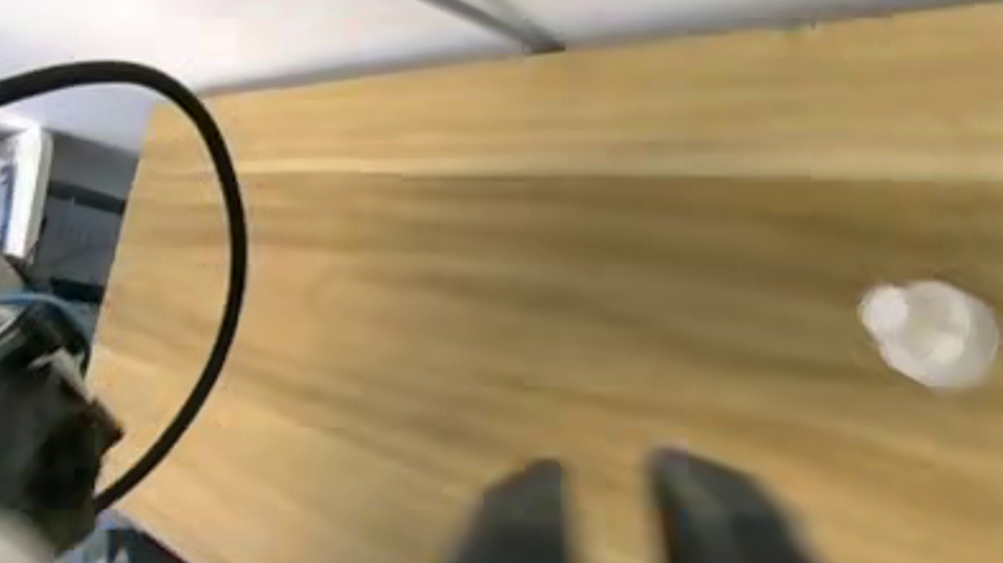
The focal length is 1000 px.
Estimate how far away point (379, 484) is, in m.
0.465
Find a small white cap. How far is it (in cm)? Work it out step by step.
Location: (937, 333)
Edges: (873, 335), (999, 335)
Size in pixels = 999 - 873 = 126 px
Real size ~ 3.4 cm
Distance from the camera = focal length * real size / size in pixels = 1000 * 3.4 / 126 = 27.0 cm
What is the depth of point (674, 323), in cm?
36.3
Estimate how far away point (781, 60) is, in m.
0.353
